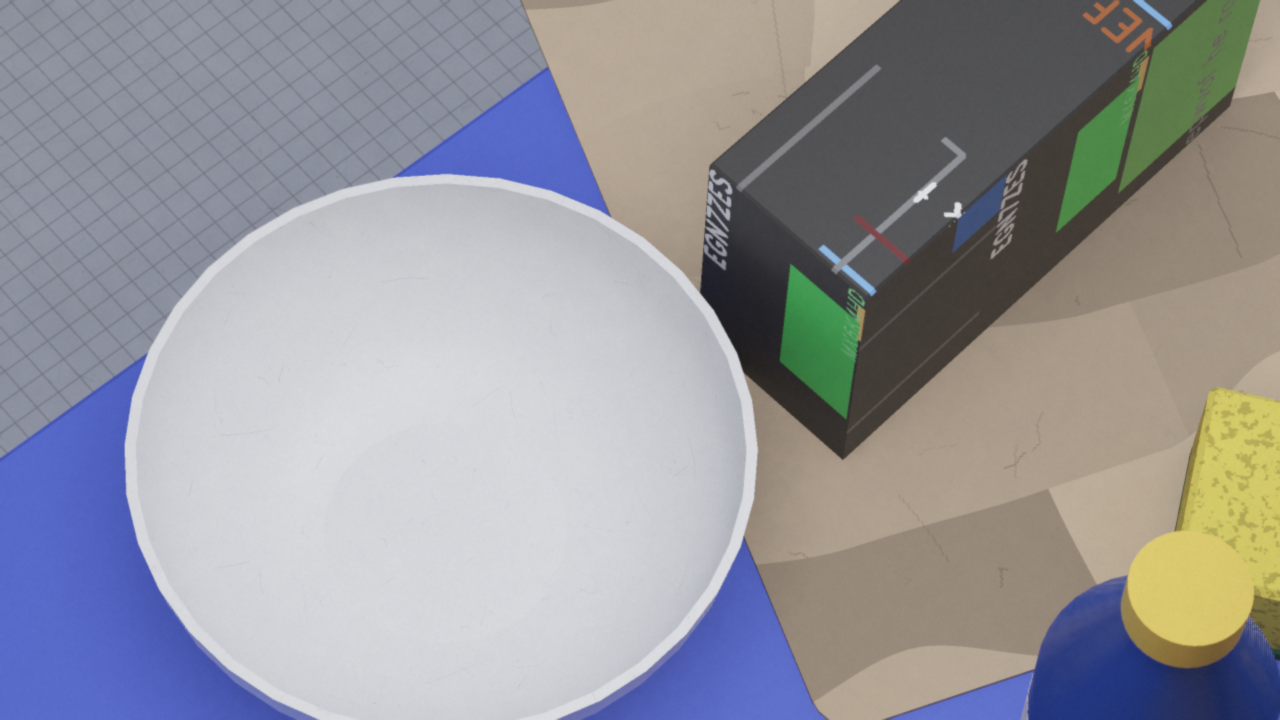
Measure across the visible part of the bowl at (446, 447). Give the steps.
Real size: about 17.4 cm
Endpoints: (125, 447), (756, 447)
Size in the image = 756 - 125 = 631 px
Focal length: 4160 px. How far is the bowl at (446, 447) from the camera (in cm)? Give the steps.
Depth = focal length * real size / size in the image = 4160 * 17.4 / 631 = 114.7 cm
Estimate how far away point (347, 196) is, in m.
1.186
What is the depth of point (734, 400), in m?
1.164
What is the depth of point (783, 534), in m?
1.201
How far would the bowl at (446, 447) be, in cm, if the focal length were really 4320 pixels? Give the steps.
Depth = focal length * real size / size in the image = 4320 * 17.4 / 631 = 119.1 cm
